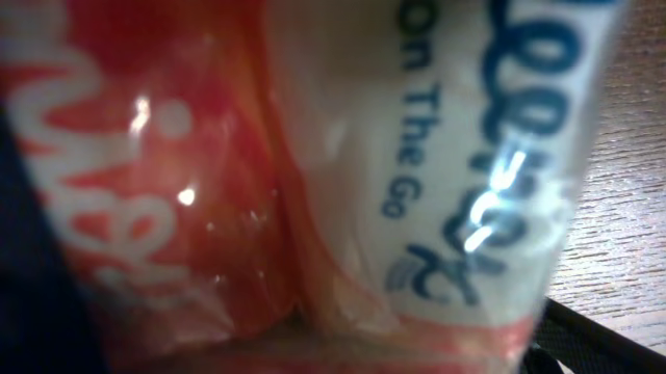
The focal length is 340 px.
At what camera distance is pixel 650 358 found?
0.058 meters

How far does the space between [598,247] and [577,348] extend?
4.5 centimetres

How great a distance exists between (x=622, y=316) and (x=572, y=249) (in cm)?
3.7

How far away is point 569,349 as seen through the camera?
0.070 meters

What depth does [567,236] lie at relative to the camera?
9.7 cm

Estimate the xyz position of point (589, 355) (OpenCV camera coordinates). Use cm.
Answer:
(5.0, 3.3, 6.5)

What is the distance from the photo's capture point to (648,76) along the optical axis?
0.258ft

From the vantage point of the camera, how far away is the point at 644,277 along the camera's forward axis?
10.5 cm

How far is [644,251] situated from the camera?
0.101m

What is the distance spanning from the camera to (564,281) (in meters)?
0.105

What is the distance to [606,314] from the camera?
0.111 m

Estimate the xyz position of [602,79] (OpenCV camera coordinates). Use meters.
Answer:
(0.063, -0.026, 0.079)

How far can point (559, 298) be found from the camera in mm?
107

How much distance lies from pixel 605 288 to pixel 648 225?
0.077 ft

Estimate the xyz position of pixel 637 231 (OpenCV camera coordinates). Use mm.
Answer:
(88, 13, 97)

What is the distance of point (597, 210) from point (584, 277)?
0.024 m

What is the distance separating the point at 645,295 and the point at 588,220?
0.040m
